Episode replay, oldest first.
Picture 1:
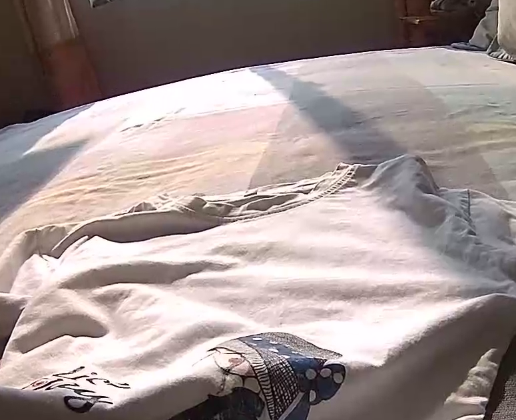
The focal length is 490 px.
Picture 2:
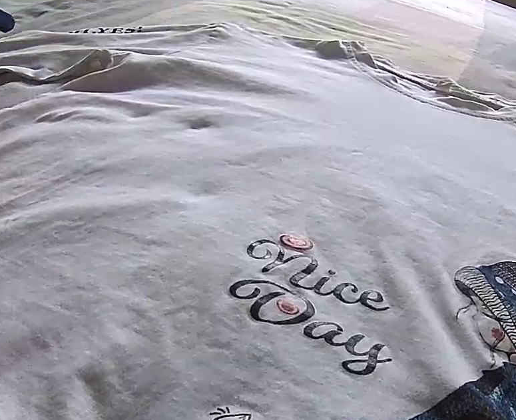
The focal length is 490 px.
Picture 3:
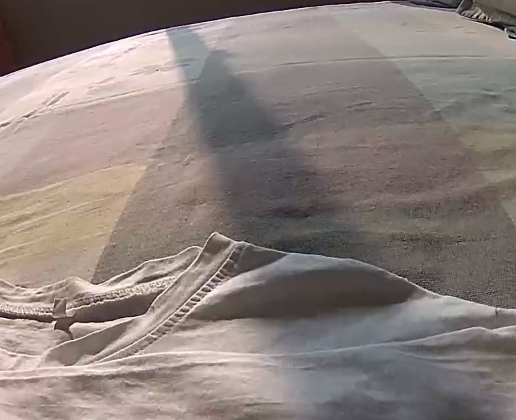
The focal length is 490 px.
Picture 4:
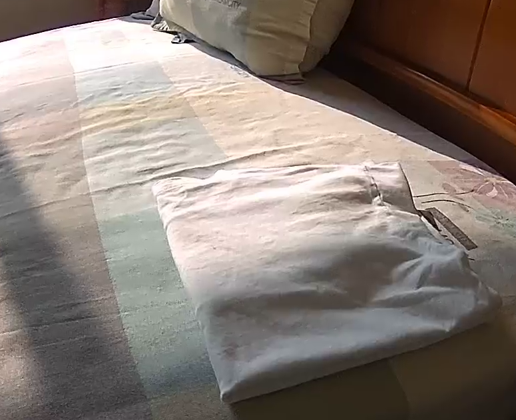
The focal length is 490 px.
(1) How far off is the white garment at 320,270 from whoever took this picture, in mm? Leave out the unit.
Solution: 382
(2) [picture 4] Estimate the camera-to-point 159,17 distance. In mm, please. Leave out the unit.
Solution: 1371
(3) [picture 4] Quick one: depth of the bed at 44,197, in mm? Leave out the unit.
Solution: 538
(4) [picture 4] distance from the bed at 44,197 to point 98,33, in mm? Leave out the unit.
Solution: 1029
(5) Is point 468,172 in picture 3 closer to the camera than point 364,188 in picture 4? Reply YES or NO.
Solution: YES.
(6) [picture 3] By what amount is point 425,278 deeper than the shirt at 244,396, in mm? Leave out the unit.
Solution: 63
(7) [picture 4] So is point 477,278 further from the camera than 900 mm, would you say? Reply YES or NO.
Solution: NO.
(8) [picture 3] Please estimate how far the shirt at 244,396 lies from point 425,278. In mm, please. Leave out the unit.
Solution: 130
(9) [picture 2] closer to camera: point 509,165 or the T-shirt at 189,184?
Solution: T-shirt at 189,184
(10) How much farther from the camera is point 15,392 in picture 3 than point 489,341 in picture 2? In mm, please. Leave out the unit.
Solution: 54
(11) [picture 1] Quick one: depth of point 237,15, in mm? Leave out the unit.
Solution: 2462
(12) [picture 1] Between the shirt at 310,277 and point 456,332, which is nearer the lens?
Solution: point 456,332
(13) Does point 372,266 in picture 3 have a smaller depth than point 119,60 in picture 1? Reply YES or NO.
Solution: YES.
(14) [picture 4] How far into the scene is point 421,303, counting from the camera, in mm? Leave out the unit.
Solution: 357
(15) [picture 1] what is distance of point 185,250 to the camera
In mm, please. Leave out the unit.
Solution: 401
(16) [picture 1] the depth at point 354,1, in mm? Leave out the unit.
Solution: 2350
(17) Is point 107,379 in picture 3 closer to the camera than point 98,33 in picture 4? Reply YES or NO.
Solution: YES.
